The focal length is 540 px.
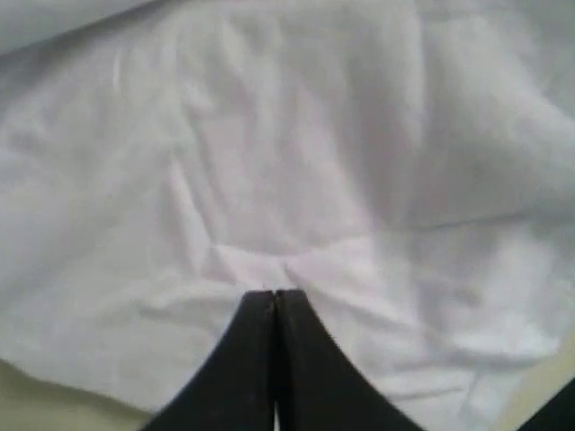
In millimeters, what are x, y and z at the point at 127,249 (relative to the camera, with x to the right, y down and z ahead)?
(-48, 10, 162)

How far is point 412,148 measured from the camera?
174 millimetres

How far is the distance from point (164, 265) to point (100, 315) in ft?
0.078

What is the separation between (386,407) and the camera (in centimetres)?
7.6

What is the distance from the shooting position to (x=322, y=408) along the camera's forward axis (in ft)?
0.244

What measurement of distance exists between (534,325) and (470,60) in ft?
0.316

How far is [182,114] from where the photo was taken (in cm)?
15.5

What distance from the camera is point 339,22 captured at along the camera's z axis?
0.523ft

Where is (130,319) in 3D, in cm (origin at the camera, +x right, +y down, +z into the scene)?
(-4.8, 3.1, 16.6)

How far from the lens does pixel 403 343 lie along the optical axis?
0.616 ft

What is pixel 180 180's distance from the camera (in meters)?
0.160

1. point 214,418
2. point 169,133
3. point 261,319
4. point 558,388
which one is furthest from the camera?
point 558,388

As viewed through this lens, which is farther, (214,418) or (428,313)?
(428,313)

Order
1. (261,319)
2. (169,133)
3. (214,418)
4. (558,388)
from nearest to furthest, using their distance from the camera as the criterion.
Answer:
(214,418) → (261,319) → (169,133) → (558,388)

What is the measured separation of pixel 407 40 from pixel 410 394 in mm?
118

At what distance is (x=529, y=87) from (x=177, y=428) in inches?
6.24

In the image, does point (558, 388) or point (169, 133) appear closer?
point (169, 133)

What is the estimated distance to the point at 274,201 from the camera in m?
0.169

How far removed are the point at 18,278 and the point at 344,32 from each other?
0.118 metres

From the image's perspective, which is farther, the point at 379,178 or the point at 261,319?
the point at 379,178

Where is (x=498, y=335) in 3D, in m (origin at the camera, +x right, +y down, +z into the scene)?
(0.073, 0.041, 0.195)

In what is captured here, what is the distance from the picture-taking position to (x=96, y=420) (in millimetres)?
177
